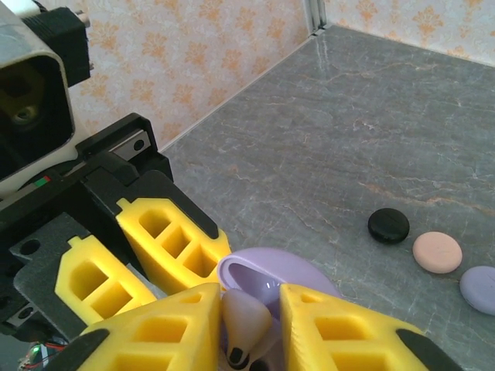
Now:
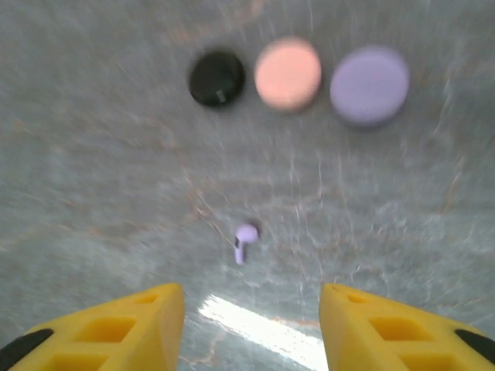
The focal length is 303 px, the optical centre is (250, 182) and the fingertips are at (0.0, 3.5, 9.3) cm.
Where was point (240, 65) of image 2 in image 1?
[408, 228]
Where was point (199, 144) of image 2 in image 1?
[353, 252]
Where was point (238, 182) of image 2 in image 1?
[370, 290]
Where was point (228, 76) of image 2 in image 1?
[396, 229]
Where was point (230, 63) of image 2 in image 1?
[403, 224]
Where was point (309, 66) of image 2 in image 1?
[455, 256]
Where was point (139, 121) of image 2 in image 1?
[320, 217]
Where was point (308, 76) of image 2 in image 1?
[452, 261]
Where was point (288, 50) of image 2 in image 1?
[442, 239]
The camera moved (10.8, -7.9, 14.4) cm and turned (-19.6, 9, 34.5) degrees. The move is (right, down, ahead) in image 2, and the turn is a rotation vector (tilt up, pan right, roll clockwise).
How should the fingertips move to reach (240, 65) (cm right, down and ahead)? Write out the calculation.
Same point in image 1: (408, 228)
Lens distortion: small
Without the rotation = (408, 228) rotated by (19.6, -9, -34.5) degrees = (328, 46)
Shift in x = 328 - 240 = 88 px
Pixels from centre = 328 - 250 = 78 px
Depth = (focal length * move right - pixels from centre * move ahead) / shift = (303 * 10.8 - 78 * 14.4) / 88 = (3272.4 - 1123.2) / 88 = 2149.2 / 88 = 24.4 cm
Right of the camera = (x - centre x) * depth / focal length = (240 - 250) * 24.4 / 303 = -0.8 cm
Down from the camera = (y - centre y) * depth / focal length = (65 - 182) * 24.4 / 303 = -9.4 cm
From the fingertips = (right, down, depth) - fingertips = (-0.8, -9.4, 24.4) - (0.0, 3.5, 9.3) = (-0.8, -12.9, 15.1) cm
Between the fingers? no
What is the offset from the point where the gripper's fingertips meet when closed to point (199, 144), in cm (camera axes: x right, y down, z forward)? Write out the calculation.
Same point in image 1: (353, 252)
Lens distortion: small
Without the rotation = (353, 252) rotated by (19.6, -9, -34.5) degrees = (296, 97)
Shift in x = 296 - 199 = 97 px
Pixels from centre = 296 - 250 = 46 px
Depth = (focal length * move right - pixels from centre * move ahead) / shift = (303 * 10.8 - 46 * 14.4) / 97 = (3272.4 - 662.4) / 97 = 2610 / 97 = 26.9 cm
Right of the camera = (x - centre x) * depth / focal length = (199 - 250) * 26.9 / 303 = -4.5 cm
Down from the camera = (y - centre y) * depth / focal length = (144 - 182) * 26.9 / 303 = -3.4 cm
From the fingertips = (right, down, depth) - fingertips = (-4.5, -3.4, 26.9) - (0.0, 3.5, 9.3) = (-4.5, -6.9, 17.6) cm
Between the fingers? no
